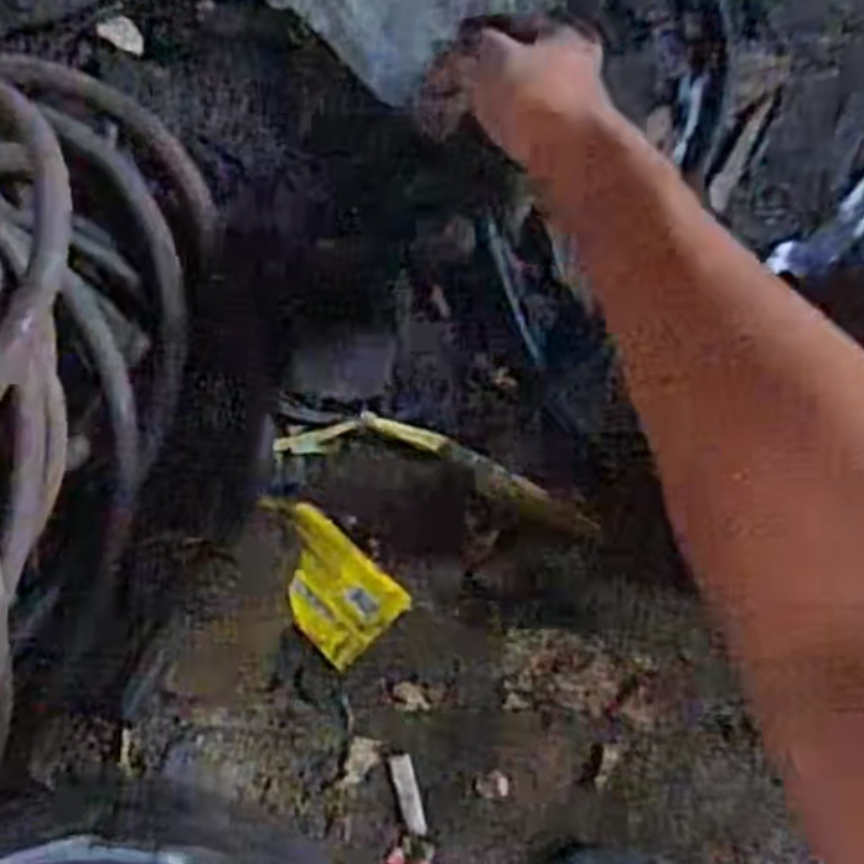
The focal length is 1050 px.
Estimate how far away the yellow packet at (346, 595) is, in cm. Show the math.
Endpoints: (263, 500), (388, 629)
Real size ≈ 9.9 cm
Size in the image = √((388 − 263)² + (629 − 500)²) = 180 px
Distance from the camera = focal length × real size ÷ size in the image = 1050 × 9.9 ÷ 180 = 57.8 cm
